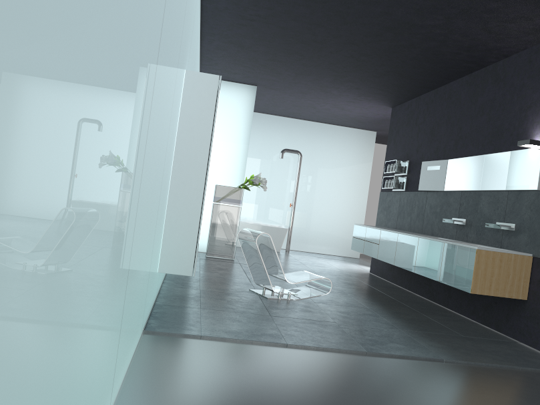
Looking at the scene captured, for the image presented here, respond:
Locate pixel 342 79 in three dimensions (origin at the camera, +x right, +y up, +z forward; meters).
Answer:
(1.39, 2.34, 11.21)

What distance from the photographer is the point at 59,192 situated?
140 cm

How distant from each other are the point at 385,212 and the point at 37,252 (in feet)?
39.1

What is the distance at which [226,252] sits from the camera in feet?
40.1

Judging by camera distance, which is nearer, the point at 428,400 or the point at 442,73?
the point at 428,400

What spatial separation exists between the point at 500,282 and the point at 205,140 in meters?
3.86

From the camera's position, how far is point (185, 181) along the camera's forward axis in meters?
6.48

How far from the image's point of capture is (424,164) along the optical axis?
10629 mm

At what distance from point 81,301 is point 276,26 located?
721 centimetres

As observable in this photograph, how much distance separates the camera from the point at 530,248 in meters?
7.07

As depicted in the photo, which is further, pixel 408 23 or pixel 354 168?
pixel 354 168

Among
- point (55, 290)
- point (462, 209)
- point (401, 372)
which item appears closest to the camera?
point (55, 290)

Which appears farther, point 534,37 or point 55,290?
point 534,37

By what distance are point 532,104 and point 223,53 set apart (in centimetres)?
537

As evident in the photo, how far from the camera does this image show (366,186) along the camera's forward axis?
17307 mm

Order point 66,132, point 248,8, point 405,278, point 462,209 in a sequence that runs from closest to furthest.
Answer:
point 66,132 → point 248,8 → point 462,209 → point 405,278

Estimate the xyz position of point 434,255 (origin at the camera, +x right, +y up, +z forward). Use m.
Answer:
(2.28, -0.73, 8.11)

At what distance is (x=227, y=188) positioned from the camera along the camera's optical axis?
40.1 feet

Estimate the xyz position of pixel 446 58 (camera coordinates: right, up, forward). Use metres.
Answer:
(2.67, 2.17, 8.83)

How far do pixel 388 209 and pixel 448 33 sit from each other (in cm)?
546

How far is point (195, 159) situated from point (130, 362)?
2.70 m

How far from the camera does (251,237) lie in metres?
7.90

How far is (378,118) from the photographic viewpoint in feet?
49.5
